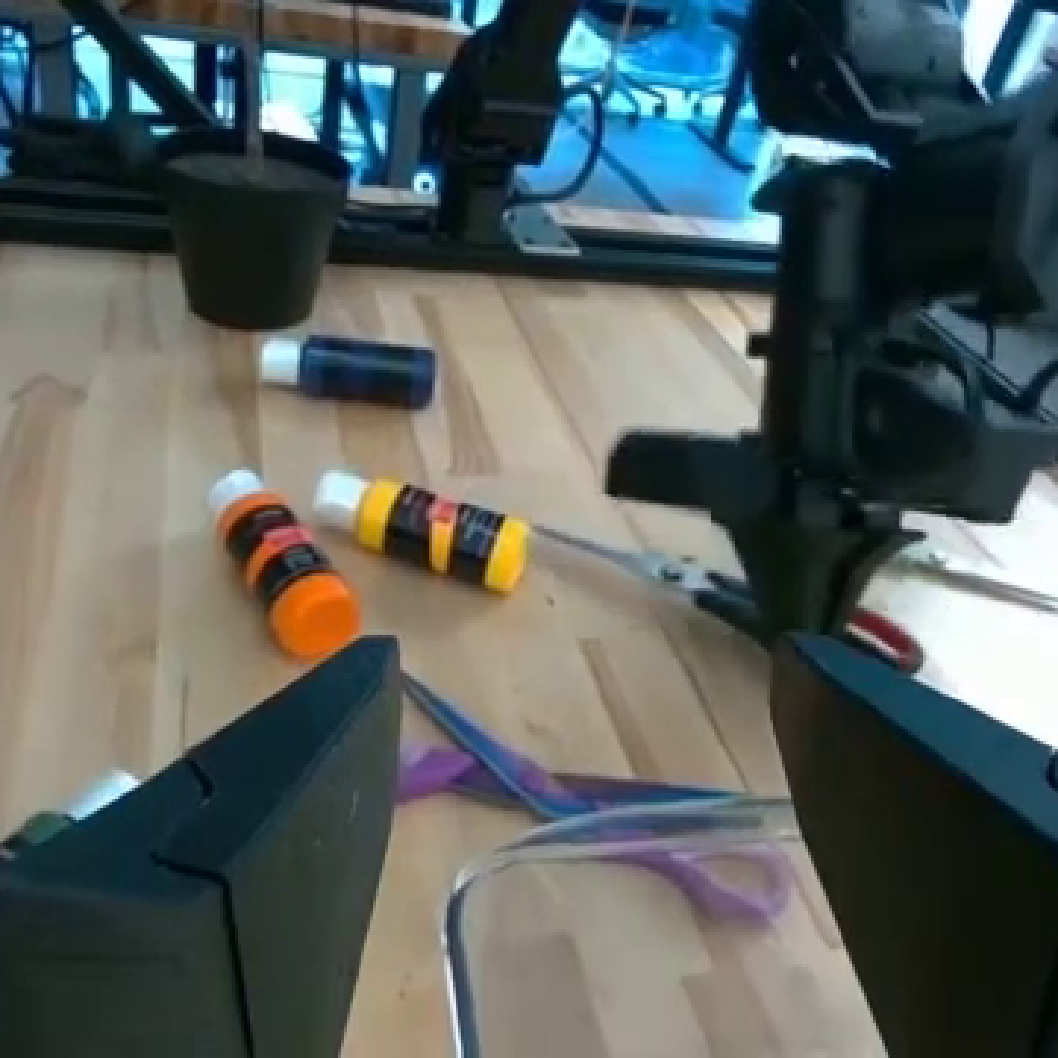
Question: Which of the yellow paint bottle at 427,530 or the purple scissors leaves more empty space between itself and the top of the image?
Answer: the purple scissors

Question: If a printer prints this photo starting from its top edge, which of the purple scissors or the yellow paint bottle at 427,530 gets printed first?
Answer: the yellow paint bottle

